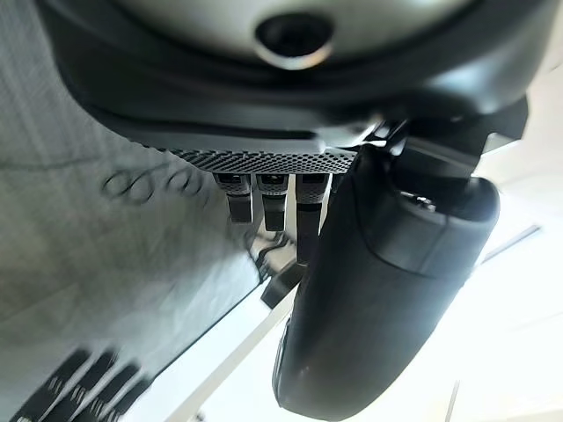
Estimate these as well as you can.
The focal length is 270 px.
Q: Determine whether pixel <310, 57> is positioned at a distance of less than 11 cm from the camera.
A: Yes.
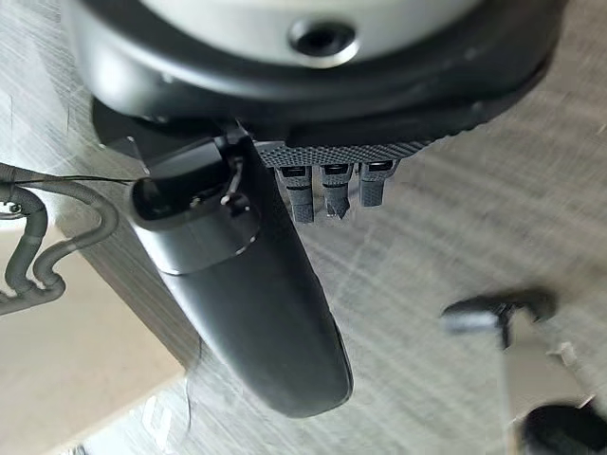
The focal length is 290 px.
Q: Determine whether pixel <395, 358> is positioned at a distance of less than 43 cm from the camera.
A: No.
